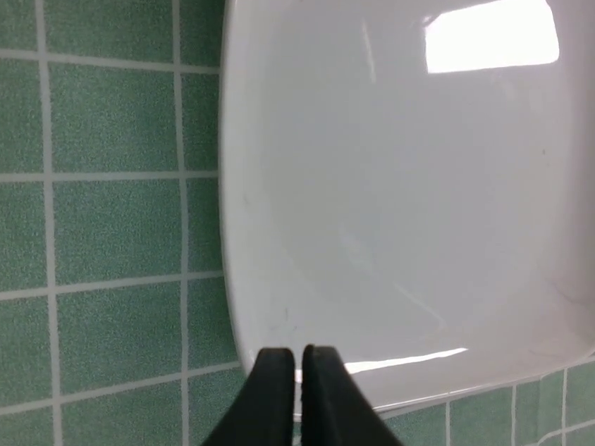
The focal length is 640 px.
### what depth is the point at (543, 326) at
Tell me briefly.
Somewhere near 35.0 cm.

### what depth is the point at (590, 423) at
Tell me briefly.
Somewhere near 39.2 cm.

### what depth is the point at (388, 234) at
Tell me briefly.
Somewhere near 28.5 cm.

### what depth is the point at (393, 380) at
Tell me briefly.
Somewhere near 29.4 cm.

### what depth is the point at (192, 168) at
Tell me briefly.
Somewhere near 23.6 cm.

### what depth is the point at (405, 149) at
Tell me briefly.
Somewhere near 28.6 cm.

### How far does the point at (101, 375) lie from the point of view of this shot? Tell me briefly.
The camera is 22.5 cm from the point at (101, 375).

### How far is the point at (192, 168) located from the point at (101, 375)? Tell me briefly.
The distance is about 8.2 cm.

